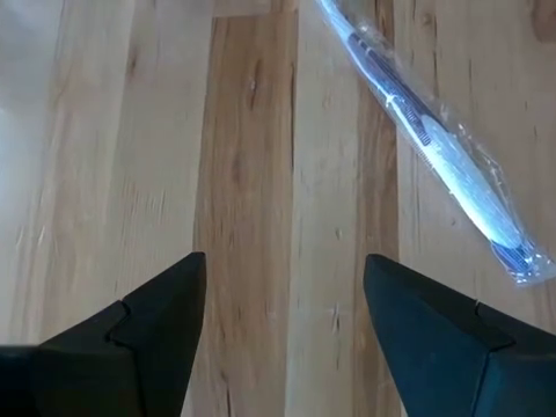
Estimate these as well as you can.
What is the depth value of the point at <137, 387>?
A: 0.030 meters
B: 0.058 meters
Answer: B
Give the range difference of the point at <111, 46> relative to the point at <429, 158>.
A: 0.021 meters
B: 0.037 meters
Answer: B
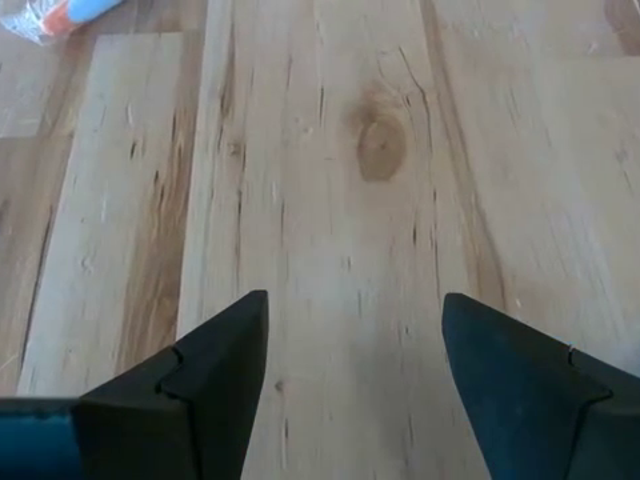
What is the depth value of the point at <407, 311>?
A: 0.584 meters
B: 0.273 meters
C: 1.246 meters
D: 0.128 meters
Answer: D
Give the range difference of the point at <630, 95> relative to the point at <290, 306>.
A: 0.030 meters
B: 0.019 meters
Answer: A
